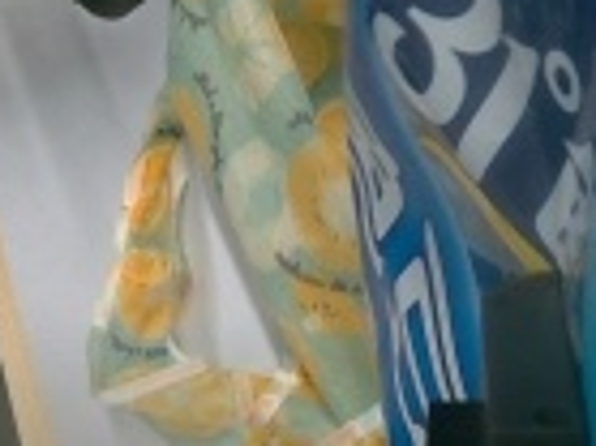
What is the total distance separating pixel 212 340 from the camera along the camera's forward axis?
450 mm

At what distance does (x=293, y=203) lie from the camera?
0.33m

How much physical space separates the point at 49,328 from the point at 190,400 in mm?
104

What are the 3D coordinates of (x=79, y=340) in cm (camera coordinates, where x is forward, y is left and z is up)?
(47.1, 10.1, -5.8)

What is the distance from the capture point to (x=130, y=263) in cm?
45.8

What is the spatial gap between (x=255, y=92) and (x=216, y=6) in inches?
1.41

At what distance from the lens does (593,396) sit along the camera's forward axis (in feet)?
0.26

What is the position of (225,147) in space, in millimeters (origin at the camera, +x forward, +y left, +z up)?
(357, 25, 27)

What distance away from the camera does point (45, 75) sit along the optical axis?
1.718 ft

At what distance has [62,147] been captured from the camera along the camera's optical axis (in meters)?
0.51

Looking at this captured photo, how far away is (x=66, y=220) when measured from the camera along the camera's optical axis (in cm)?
49.3

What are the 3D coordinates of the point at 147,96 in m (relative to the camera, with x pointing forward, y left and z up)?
(0.502, 0.072, 0.063)

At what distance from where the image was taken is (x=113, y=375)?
0.45 metres

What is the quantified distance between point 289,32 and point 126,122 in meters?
0.15

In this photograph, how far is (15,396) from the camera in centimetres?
47.4
